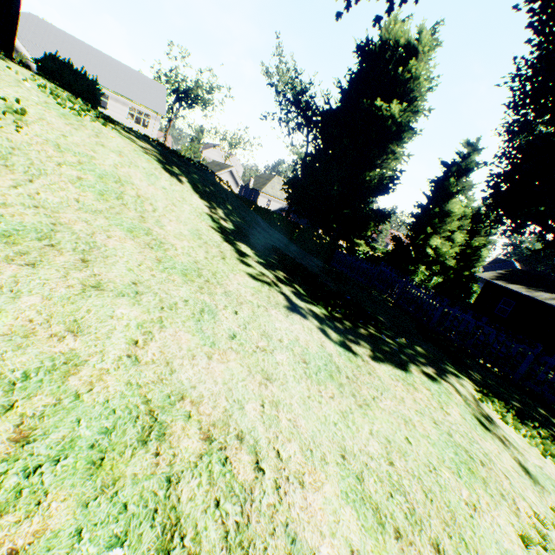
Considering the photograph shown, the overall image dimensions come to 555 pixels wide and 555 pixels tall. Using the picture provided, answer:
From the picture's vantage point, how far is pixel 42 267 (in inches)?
81.1

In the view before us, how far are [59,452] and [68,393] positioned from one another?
0.30 meters

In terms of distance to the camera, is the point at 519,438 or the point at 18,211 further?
the point at 519,438

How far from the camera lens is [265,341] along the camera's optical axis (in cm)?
276

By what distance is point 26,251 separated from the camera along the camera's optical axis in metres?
2.13

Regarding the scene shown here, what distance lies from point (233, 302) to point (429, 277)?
32104mm

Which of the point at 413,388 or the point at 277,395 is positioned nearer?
the point at 277,395

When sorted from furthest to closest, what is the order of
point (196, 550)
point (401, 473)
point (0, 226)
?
point (0, 226) > point (401, 473) > point (196, 550)

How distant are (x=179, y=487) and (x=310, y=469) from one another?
809 millimetres

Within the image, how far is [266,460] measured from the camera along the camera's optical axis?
1598mm

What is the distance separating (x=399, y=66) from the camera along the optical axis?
2812 centimetres

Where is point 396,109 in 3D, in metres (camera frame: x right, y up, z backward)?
(11.78, 16.58, -27.42)

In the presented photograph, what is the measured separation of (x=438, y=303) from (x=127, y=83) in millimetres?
46448

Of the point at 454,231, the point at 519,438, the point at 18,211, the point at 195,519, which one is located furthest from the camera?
the point at 454,231

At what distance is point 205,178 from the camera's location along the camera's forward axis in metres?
8.53

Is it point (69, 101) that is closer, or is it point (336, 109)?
point (69, 101)

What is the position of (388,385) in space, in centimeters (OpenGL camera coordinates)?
(131, -128, -330)

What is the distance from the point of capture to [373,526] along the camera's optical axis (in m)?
1.58

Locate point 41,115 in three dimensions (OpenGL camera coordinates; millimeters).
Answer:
(-3772, 2582, -4430)

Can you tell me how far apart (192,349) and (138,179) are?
398 cm

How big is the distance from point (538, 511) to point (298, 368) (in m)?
2.44

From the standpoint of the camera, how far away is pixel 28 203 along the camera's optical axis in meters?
2.73

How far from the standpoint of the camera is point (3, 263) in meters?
1.91
